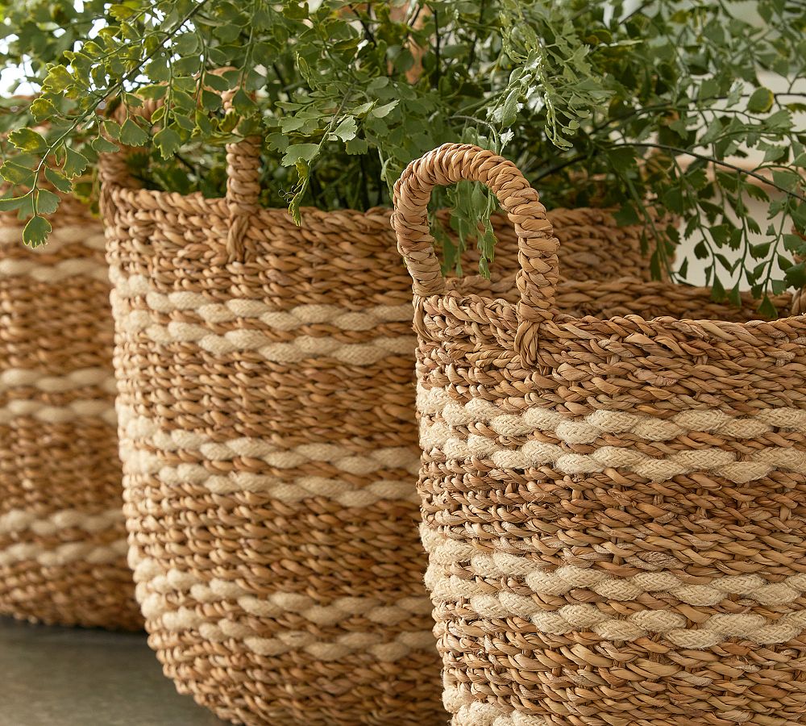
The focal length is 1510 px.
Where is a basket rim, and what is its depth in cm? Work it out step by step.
Position in the image: (317, 213)
Opposite edges: (104, 185), (640, 225)
Size in the image = sqrt((640 - 104)^2 + (225 - 185)^2) = 537 px
True size: about 40.0 cm
Distance from the camera = focal length * true size / size in the image = 1510 * 40.0 / 537 = 112.5 cm
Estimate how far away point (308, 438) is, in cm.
109.9
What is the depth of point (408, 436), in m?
1.103
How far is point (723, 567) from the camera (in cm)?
90.9
